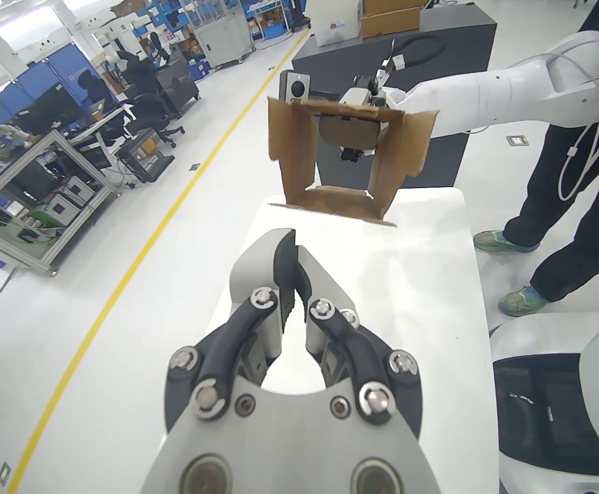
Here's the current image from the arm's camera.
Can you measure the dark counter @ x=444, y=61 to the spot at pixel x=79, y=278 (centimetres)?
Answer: Roughly 299.4 cm.
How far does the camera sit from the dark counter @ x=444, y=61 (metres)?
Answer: I'd estimate 0.758 m.
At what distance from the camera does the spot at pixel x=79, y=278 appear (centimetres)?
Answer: 198.9 cm, roughly.
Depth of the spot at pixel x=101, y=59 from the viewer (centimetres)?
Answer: 509.5 cm or so.
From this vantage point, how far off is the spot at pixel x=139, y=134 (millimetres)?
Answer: 2453 mm or so.
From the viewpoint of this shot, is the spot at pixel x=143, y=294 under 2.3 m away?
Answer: Yes
